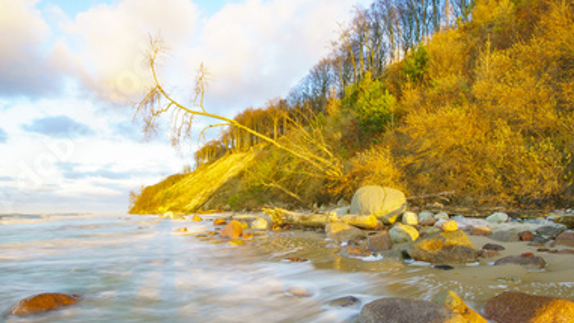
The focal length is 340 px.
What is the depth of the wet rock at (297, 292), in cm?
408.6
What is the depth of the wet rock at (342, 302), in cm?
348.0
